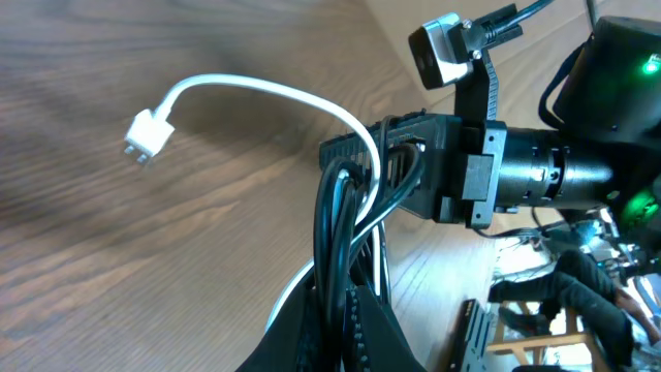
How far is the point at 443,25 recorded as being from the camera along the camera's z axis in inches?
8.26

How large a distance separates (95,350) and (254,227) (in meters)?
0.17

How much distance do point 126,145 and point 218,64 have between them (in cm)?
17.2

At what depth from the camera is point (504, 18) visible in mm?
212

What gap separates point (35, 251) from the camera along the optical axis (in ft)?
0.79

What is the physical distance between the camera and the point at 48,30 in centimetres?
30.2

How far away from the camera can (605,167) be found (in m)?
0.22

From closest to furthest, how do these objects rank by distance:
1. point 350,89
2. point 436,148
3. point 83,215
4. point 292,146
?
point 436,148, point 83,215, point 292,146, point 350,89

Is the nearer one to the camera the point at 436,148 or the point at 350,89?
the point at 436,148

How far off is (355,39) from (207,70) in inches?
16.38

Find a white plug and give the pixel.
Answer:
[146,136]

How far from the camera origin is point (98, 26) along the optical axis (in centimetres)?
33.7

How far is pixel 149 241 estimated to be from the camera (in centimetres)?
29.6

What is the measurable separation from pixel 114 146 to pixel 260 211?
0.522 ft

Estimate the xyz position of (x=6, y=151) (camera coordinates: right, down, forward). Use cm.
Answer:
(-24.6, -2.6, 25.1)

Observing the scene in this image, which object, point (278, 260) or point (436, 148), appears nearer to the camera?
point (436, 148)

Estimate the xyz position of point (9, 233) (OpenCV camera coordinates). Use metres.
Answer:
(-0.229, 0.033, 0.236)

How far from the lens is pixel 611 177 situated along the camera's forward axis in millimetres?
223
